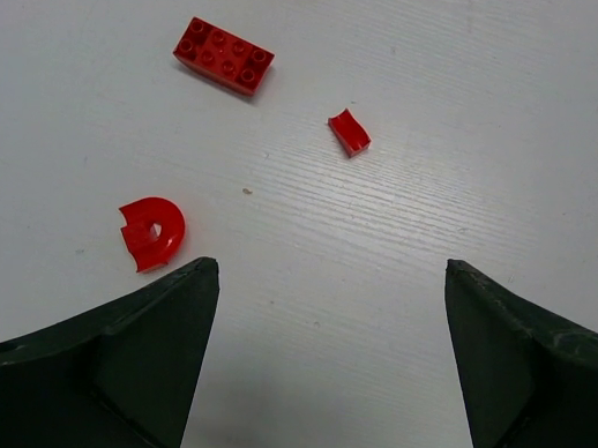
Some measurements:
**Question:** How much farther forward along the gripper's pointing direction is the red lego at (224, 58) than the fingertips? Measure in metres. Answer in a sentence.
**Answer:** Only counting the approach direction, the red lego at (224, 58) is forward of the fingertip plane by 0.202 metres.

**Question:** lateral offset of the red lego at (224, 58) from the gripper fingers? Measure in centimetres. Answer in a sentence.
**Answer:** Laterally, the red lego at (224, 58) lies away from the gripper tips by 8.0 centimetres to the left.

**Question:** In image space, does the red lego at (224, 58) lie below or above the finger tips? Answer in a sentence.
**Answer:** In the frame, the red lego at (224, 58) is above the finger tips.

